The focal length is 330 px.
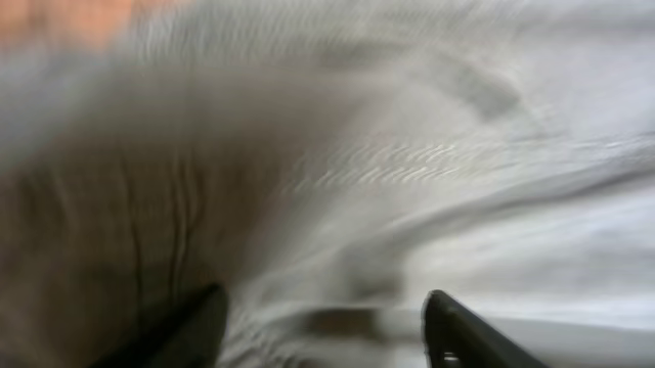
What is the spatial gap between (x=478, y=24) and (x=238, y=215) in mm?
113

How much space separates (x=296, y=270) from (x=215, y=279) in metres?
0.028

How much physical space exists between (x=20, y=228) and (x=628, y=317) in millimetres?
240

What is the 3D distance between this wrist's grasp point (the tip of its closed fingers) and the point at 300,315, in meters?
0.031

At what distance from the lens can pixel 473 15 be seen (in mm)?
124

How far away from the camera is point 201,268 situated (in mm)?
112

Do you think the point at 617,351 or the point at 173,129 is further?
the point at 617,351

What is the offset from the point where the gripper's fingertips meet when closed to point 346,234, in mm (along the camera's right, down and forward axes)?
(7, -16, 26)

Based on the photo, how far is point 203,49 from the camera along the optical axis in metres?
0.108

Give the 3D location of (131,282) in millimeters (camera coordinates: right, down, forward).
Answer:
(-65, 32, 109)

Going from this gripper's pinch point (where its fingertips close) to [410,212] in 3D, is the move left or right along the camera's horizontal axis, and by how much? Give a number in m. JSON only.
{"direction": "right", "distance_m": 0.032}

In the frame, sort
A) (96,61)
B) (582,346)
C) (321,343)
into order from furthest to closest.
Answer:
(582,346) > (321,343) > (96,61)

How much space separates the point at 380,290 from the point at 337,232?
1.13 inches

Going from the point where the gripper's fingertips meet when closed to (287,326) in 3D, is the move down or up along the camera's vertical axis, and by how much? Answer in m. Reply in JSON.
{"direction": "down", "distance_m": 0.018}

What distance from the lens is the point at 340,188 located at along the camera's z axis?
0.393ft

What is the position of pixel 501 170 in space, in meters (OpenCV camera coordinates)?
(0.069, -0.006, 0.131)

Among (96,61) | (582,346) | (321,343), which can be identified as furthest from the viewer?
(582,346)

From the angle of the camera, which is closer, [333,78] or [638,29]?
[333,78]

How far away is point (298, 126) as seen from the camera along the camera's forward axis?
0.115m

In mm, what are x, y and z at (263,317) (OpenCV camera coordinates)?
(-24, 47, 119)

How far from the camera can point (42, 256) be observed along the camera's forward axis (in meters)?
0.103

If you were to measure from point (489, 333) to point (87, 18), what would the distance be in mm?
138

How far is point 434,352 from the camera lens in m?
0.087

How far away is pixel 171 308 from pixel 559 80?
0.170 meters

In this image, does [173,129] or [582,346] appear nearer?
[173,129]

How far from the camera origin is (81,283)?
106 millimetres

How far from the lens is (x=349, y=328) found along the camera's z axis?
0.125 metres
